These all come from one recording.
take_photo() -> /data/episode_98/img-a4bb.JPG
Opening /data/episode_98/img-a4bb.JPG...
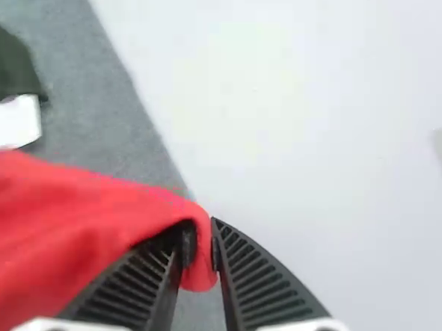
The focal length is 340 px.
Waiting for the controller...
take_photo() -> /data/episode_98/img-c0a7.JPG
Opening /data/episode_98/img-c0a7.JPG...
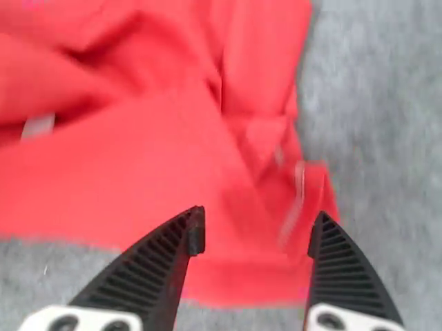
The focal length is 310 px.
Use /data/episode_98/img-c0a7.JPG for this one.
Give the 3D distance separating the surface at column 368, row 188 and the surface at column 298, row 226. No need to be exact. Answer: 52 mm.
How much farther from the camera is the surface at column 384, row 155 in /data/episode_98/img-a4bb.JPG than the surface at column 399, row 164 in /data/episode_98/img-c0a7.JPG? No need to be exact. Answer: 183 mm.
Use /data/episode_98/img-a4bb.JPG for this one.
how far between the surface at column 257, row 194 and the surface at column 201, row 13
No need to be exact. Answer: 269 mm.
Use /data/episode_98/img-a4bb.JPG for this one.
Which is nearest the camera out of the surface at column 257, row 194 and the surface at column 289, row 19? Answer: The surface at column 289, row 19.
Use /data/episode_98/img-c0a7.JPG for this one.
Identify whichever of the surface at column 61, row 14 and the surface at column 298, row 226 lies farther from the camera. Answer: The surface at column 298, row 226.
